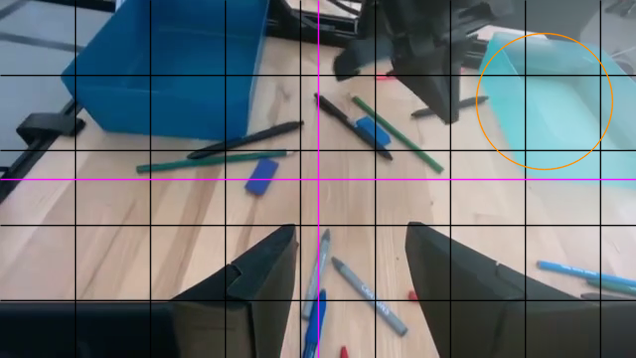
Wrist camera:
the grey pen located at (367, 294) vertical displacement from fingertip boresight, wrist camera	down by 13.8 cm
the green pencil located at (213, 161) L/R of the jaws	left
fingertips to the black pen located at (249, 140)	29.0 cm
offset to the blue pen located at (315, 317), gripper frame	left by 1.4 cm, down by 14.0 cm, forward by 11.0 cm
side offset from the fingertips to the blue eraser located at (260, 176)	left by 7.4 cm
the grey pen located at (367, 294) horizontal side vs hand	right
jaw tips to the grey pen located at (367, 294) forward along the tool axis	13.4 cm
